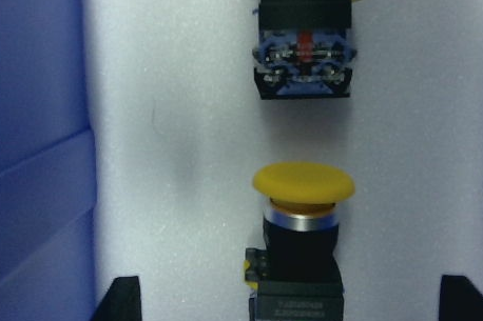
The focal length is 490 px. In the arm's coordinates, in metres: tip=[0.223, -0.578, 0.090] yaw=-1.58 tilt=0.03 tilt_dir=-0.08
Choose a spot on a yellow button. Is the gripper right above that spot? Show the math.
Yellow button: at (304, 182)
Going straight down, the gripper lands at: (290, 255)
Gap right in the picture: about 0.007 m
Gap up in the picture: about 0.026 m
Picture right, in the arm's axes = (cos(yaw), sin(yaw)) = (cos(-1.58), sin(-1.58)) = (-0.009, -1.000)
Picture up, in the arm's axes = (-sin(yaw), cos(yaw)) = (1.000, -0.009)
Move = gap right * picture right + gap up * picture up = 0.007 * (-0.009, -1.000) + 0.026 * (1.000, -0.009) = (0.026, -0.007) m
New position = tip + move = (0.223, -0.578) + (0.026, -0.007) = (0.249, -0.585) m
Length of the move = sqrt(0.026^2 + (-0.007)^2) = 0.027 m
Lined up (within 0.02 m)? 0.027 >= 0.02, so no
